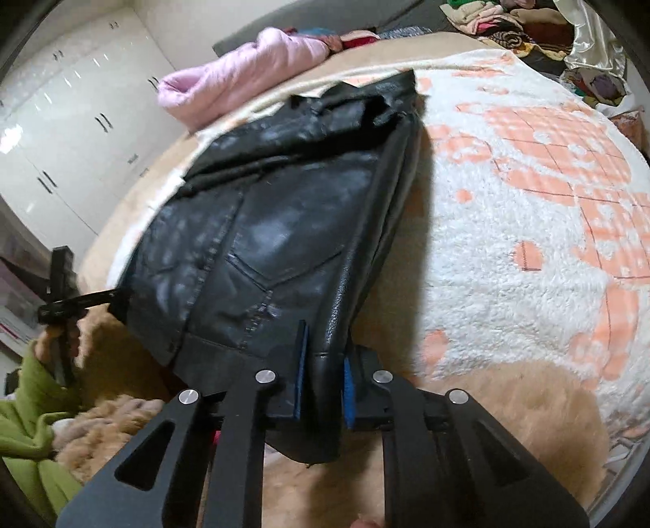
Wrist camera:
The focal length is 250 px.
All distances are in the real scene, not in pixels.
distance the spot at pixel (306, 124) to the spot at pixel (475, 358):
31 centimeters
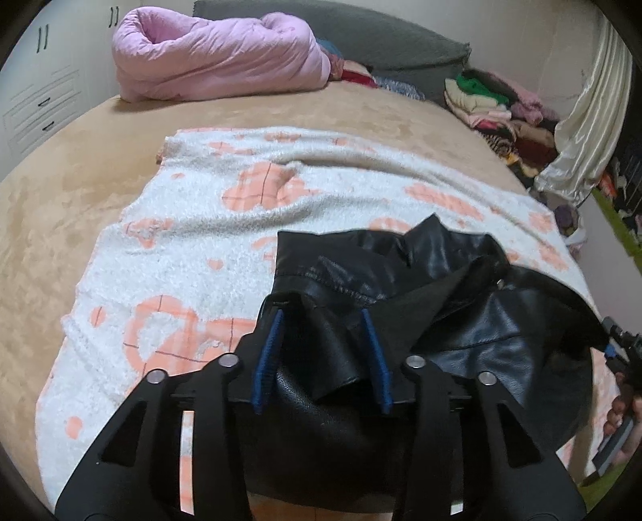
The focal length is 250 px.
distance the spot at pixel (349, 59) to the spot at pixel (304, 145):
153 centimeters
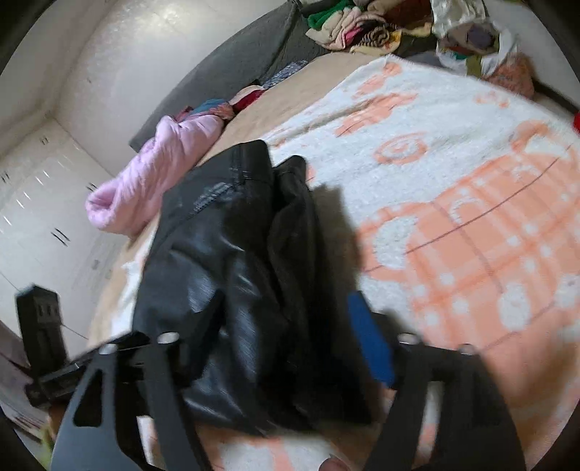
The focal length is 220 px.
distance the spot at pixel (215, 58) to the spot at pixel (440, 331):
213 centimeters
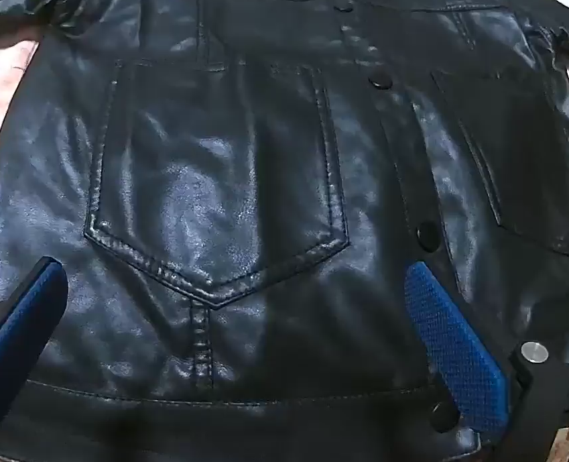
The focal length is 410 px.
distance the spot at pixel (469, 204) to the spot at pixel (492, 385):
18 centimeters
